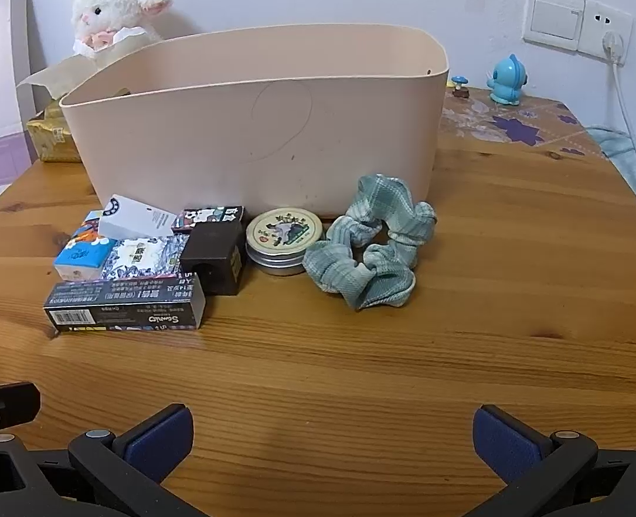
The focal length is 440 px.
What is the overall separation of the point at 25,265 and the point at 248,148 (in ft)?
0.747

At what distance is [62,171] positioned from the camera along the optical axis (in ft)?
1.513

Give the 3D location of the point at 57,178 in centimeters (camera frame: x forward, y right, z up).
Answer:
(44.7, -30.8, 10.2)

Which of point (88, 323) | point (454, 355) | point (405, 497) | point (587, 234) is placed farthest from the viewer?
point (587, 234)

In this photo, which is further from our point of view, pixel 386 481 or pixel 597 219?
pixel 597 219

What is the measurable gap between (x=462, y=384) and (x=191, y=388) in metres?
0.147

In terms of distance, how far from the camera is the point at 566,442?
3.06 inches

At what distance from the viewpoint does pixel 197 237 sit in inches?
10.97

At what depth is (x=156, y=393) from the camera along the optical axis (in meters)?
0.224

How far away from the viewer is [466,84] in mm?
585

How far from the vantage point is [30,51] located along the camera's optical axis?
0.605 m

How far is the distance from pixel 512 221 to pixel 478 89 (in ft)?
1.110

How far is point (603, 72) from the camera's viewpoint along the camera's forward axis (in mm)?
521

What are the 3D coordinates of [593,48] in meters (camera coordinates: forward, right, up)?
(0.498, 0.395, 0.324)

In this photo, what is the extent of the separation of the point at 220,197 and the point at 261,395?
0.503 ft

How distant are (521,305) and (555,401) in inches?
2.85

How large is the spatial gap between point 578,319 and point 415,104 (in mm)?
172

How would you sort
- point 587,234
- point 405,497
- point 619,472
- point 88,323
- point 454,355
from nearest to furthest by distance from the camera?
1. point 619,472
2. point 405,497
3. point 454,355
4. point 88,323
5. point 587,234

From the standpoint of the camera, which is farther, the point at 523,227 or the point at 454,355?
the point at 523,227

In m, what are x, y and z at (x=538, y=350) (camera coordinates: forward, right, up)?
(0.230, 0.129, -0.052)

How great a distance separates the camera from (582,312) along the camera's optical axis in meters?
0.248

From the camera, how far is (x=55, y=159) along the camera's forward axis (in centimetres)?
47.9

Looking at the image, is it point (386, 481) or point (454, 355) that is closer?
point (386, 481)
